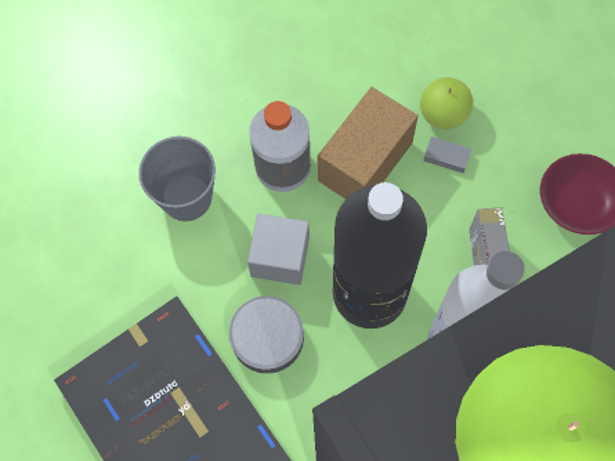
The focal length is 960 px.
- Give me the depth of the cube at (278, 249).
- That's 1.096 m.
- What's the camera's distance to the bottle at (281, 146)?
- Maybe 1.078 m.
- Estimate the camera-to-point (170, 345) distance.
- Maybe 1.094 m.
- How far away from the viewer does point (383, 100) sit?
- 1.134 m, roughly.
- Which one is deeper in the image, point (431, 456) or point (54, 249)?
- I'd go with point (54, 249).
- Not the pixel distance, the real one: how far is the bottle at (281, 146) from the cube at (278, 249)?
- Looks like 0.117 m.
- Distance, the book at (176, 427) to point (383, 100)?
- My estimate is 0.446 m.
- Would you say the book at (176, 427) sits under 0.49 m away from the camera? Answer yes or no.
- No.
